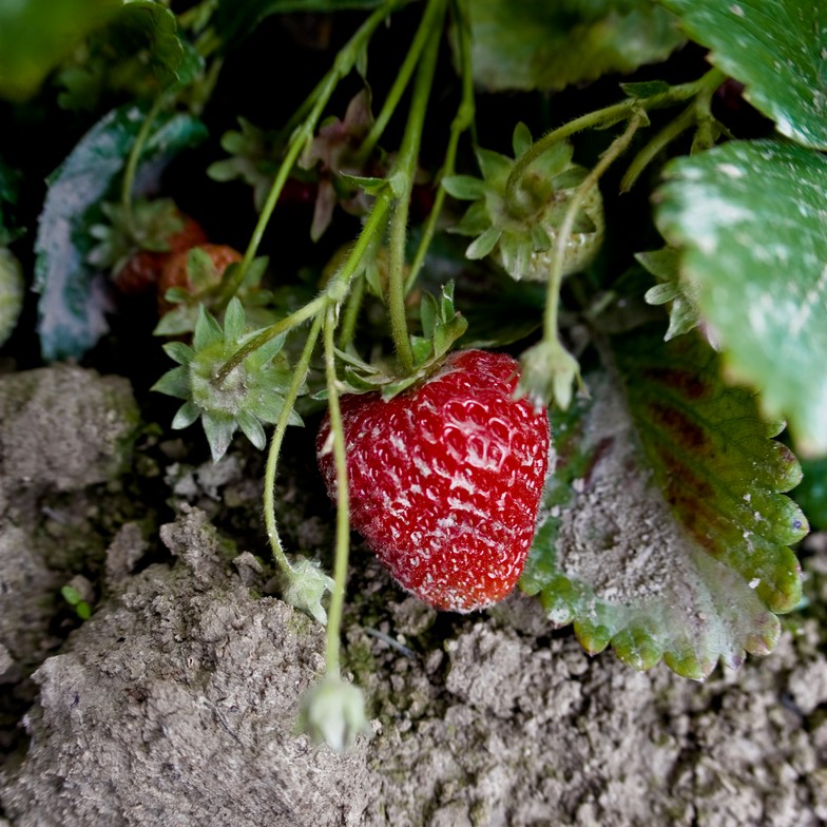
<question>the green calyx at pixel <234, 387>, width</question>
<answer>0.021 m</answer>
<question>Before I do anything, I need to know how wide the green leaf at pixel <667, 513> is.</question>
<answer>0.039 m</answer>
<question>Along its longest axis, how long is the plant stem at pixel <340, 501>?</question>
<answer>0.044 m</answer>
<question>From this photo, how wide is the ripe red strawberry at pixel <447, 479>?</question>
<answer>0.031 m</answer>
<question>Does the plant stem at pixel <340, 501> or the green leaf at pixel <667, 513> sit farther from the camera?</question>
<answer>the green leaf</answer>
